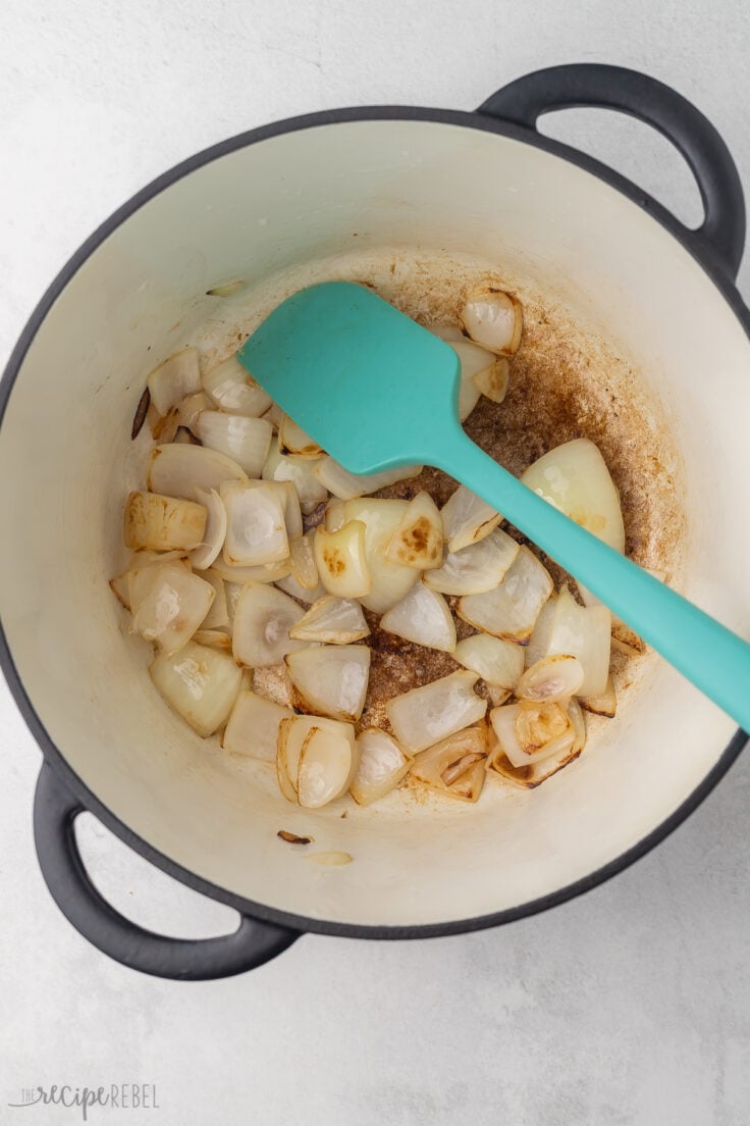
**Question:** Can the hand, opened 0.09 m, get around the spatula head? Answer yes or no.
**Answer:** Yes.

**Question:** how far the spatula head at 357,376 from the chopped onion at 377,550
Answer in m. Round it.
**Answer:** 0.06 m.

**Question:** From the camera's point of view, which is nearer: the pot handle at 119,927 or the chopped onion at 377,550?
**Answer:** The pot handle.

